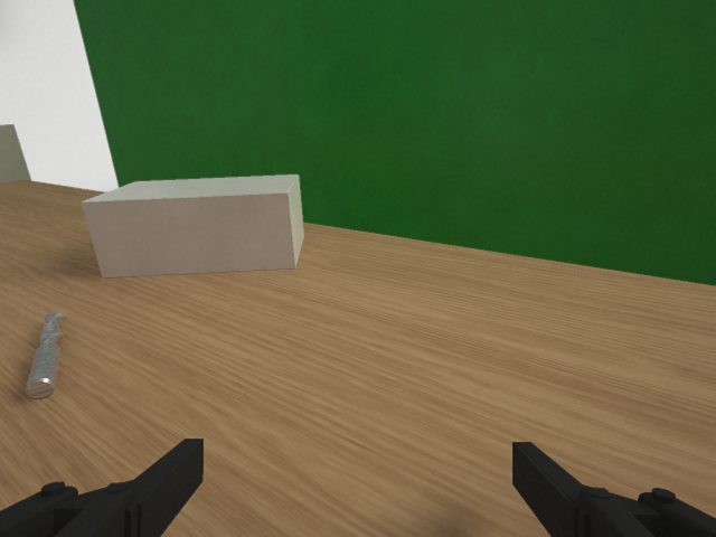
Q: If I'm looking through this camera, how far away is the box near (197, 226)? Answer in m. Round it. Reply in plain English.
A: The depth of the box near (197, 226) is 0.35 meters.
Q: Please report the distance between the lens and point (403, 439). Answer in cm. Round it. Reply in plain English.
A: Relative to the camera, point (403, 439) sits at a depth of 18 centimeters.
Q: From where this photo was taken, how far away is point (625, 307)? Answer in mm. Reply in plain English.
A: Along the camera's viewing axis, point (625, 307) is 277 millimeters out.
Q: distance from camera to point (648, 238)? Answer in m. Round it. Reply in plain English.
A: In this image, the depth of point (648, 238) is roughly 0.50 meters.
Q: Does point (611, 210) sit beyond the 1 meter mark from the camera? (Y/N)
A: N
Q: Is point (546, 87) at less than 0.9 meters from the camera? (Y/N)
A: Y
